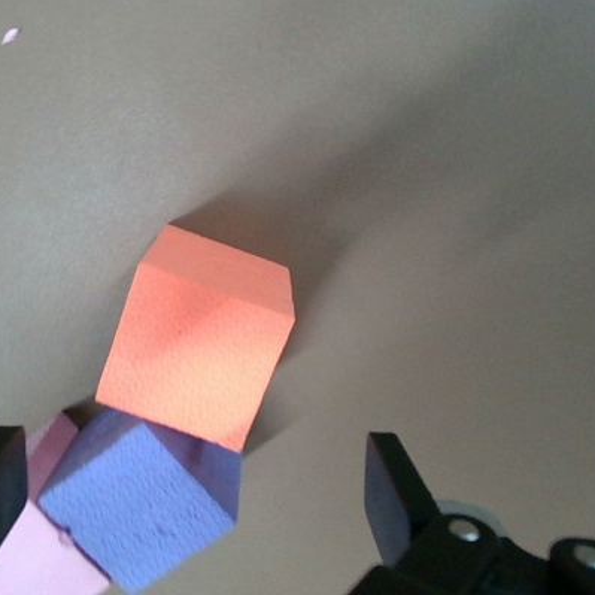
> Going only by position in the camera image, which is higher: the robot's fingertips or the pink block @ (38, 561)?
the robot's fingertips
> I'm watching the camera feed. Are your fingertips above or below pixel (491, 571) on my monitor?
above
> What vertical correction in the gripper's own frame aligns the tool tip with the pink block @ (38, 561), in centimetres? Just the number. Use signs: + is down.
7.9
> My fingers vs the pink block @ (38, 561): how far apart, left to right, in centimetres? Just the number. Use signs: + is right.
-7.2
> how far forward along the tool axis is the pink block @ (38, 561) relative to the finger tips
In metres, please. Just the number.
0.071
